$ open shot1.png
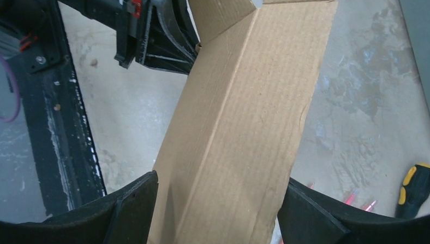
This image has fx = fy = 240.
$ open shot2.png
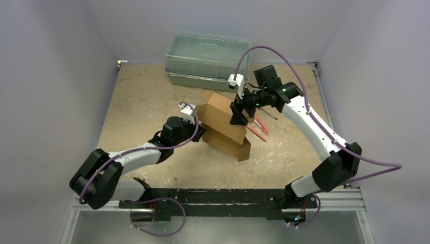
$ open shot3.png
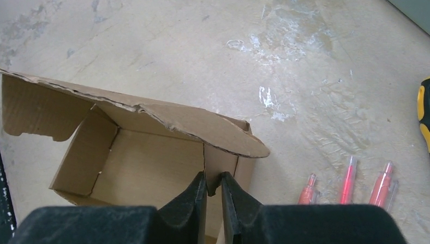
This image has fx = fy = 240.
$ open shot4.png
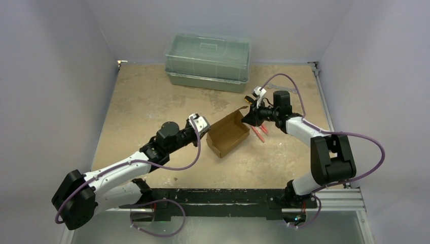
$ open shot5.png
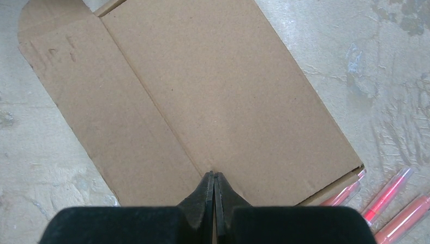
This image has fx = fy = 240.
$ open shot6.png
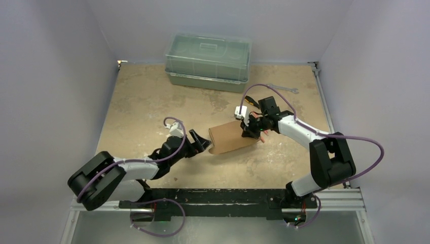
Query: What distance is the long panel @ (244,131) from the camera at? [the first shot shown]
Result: ~0.120 m
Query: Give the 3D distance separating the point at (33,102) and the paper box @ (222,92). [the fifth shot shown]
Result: ~0.176 m
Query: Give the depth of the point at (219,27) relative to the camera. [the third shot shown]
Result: ~0.296 m
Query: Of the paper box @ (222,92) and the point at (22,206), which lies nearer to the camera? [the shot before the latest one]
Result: The paper box @ (222,92)
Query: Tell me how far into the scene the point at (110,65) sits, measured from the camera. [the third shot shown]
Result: ~0.342 m
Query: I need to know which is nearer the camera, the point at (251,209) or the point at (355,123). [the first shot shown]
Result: The point at (251,209)
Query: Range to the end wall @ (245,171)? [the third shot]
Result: ~0.209 m
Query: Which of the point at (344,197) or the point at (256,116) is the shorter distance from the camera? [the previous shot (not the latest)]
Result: The point at (256,116)
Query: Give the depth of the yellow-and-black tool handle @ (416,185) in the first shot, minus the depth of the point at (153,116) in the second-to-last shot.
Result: 0.146 m
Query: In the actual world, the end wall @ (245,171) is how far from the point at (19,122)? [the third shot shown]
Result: ~0.201 m
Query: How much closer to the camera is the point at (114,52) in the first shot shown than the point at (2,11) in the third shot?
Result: 0.076 m
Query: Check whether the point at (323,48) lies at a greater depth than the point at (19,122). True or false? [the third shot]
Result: True
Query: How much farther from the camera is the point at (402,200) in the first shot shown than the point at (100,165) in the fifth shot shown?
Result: 0.159 m
